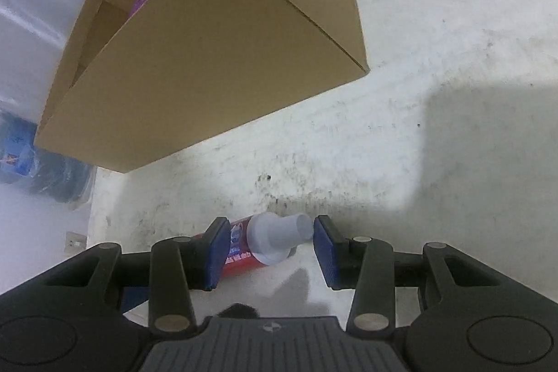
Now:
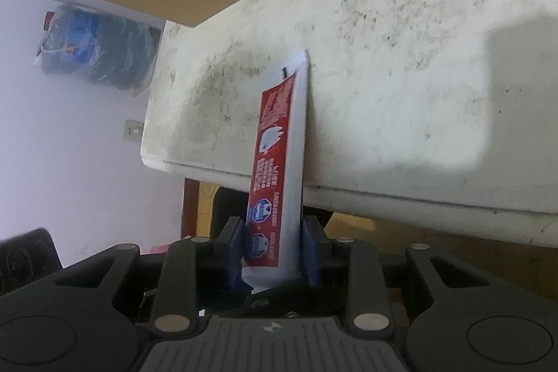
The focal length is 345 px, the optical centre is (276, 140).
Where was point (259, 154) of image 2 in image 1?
hidden
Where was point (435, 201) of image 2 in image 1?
out of view
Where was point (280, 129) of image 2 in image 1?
hidden
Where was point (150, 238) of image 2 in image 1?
hidden
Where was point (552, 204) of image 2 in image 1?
out of view
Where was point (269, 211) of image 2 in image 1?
out of view
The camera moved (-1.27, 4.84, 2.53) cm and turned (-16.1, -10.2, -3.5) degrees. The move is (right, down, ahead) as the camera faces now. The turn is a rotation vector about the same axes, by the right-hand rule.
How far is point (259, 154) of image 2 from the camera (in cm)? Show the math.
In image 1: hidden, so can't triangulate
Estimated depth ~ 16.6 cm
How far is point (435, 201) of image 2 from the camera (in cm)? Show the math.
In image 1: out of view, so can't triangulate
Estimated depth ~ 13.2 cm
